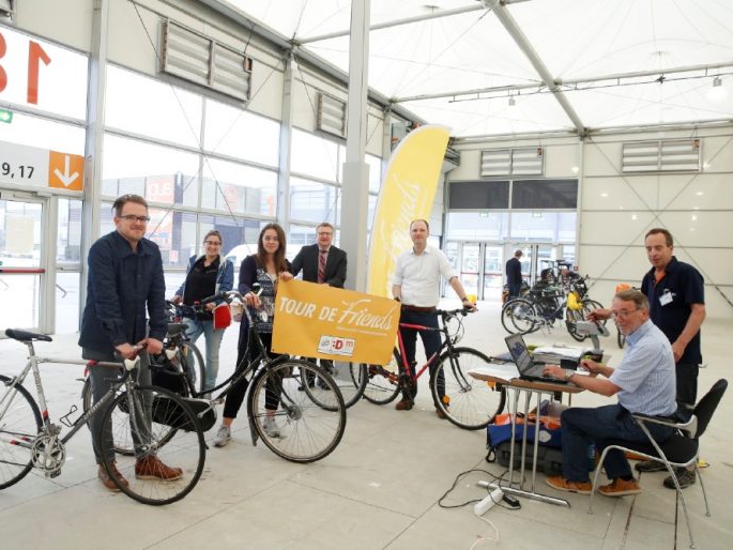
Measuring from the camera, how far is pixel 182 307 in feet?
13.8

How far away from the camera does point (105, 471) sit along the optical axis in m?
2.76

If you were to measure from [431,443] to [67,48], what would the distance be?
7013 millimetres

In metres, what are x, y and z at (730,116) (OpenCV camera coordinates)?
(8.75, -3.82, 13.74)

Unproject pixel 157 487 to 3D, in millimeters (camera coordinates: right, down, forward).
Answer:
(-1037, 1055, 2794)

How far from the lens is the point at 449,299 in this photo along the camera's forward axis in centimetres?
1716

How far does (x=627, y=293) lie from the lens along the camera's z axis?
2.79 meters

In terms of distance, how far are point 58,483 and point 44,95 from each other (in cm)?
609

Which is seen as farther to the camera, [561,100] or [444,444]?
[561,100]

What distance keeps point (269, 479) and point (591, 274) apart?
14.4m

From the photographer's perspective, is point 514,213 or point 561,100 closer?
point 561,100

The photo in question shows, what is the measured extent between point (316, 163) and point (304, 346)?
30.7 ft

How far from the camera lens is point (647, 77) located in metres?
11.7

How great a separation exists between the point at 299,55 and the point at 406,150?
5.60 metres

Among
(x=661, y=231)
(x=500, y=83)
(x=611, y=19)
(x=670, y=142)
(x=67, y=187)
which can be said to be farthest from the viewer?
(x=670, y=142)

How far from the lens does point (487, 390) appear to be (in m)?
4.09

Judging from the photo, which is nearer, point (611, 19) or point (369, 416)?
point (369, 416)

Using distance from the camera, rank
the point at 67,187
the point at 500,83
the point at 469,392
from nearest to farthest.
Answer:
the point at 469,392
the point at 67,187
the point at 500,83

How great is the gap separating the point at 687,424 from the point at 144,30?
8533 millimetres

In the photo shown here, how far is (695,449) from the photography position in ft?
8.81

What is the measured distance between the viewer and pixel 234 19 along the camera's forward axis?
9.69 meters

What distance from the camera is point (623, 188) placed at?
50.0ft

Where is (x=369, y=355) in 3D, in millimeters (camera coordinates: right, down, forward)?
(22, 563, 3938)
